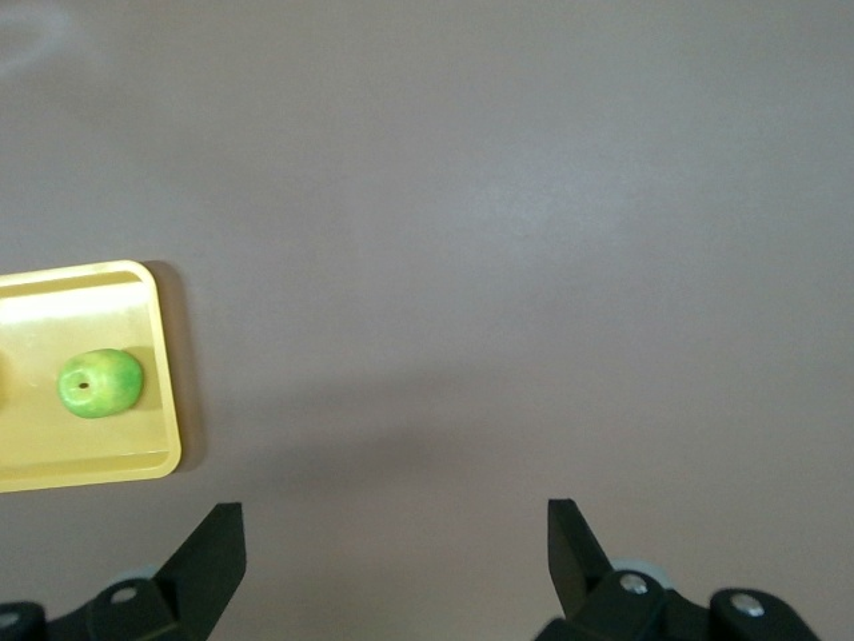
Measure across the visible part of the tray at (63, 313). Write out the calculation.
Physical size ≈ 26.0 cm
Edges: (71, 267), (91, 483)
Apparent size = √((91 − 71)² + (483 − 267)²) = 217 px
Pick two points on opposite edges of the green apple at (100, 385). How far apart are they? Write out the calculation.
Physical size ≈ 7.5 cm
Edges: (100, 350), (100, 417)
Apparent size = 417 − 350 = 67 px
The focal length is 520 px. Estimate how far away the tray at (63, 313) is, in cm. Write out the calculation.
Depth = focal length × physical size ÷ apparent size = 520 × 26.0 ÷ 217 = 62.3 cm
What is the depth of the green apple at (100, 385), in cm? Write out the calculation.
Depth = focal length × physical size ÷ apparent size = 520 × 7.5 ÷ 67 = 58.2 cm
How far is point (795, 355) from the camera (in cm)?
58.0
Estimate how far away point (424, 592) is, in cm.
63.7
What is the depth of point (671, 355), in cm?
59.1
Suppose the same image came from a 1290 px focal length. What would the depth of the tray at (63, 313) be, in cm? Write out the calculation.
Depth = focal length × physical size ÷ apparent size = 1290 × 26.0 ÷ 217 = 154.6 cm
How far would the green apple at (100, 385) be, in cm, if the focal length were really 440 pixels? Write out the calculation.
Depth = focal length × physical size ÷ apparent size = 440 × 7.5 ÷ 67 = 49.3 cm
